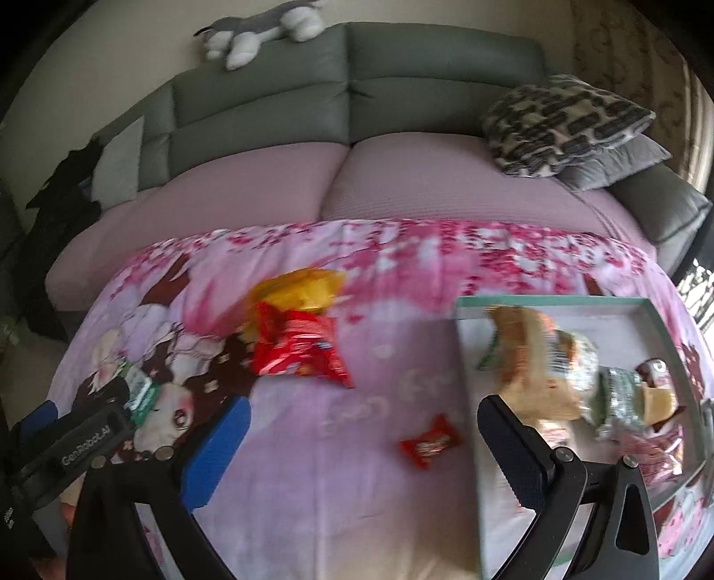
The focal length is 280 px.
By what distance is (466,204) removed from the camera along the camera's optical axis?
15.30 inches

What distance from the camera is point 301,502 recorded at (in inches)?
6.23

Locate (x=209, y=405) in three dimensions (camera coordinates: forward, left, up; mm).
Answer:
(210, 138, -81)

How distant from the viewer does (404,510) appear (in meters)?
0.150

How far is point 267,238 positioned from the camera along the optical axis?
0.363 meters

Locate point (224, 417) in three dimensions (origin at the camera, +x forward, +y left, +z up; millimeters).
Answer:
(86, 50, -37)

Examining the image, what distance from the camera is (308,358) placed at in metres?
0.205

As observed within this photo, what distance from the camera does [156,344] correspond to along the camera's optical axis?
0.252m

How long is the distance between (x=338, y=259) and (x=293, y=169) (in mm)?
421

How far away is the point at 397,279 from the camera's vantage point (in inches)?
11.23

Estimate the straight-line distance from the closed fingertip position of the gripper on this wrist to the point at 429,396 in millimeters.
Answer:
94

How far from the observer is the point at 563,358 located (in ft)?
0.442

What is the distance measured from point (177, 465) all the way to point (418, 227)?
355 millimetres

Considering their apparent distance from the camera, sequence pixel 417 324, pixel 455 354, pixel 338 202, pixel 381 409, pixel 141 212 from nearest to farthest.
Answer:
pixel 381 409 < pixel 455 354 < pixel 417 324 < pixel 338 202 < pixel 141 212

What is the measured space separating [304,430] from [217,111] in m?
1.141

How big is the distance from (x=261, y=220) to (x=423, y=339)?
0.362 meters

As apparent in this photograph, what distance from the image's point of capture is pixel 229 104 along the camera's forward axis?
0.707m

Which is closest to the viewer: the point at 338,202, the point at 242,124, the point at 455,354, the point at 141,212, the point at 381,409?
the point at 381,409

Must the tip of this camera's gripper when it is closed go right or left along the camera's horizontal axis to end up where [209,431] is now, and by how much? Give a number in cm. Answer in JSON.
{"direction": "left", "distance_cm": 5.3}

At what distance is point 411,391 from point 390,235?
21.1 centimetres

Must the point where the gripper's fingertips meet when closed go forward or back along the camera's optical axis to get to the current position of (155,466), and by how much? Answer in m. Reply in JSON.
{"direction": "back", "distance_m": 0.074}

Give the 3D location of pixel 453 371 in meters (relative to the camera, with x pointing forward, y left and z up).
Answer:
(0.216, -0.075, -0.047)

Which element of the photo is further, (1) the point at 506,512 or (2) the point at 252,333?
(2) the point at 252,333

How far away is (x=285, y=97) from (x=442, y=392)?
0.999m

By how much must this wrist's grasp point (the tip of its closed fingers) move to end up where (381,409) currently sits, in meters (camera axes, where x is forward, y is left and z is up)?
(0.072, -0.014, -0.035)

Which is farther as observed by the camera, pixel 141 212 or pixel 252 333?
pixel 141 212

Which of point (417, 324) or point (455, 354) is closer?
point (455, 354)
